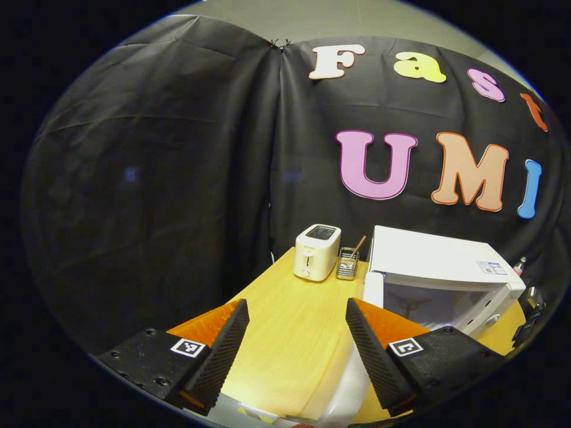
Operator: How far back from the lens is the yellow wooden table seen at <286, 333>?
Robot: 367 mm
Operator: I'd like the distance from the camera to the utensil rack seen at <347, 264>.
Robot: 606 mm
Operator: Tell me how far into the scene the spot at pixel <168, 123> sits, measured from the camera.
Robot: 410 mm
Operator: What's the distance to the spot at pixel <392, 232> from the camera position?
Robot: 426 mm
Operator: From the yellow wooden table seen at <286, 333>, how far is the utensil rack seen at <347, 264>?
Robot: 341 mm
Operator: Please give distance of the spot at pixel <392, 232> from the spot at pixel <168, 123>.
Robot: 702 mm
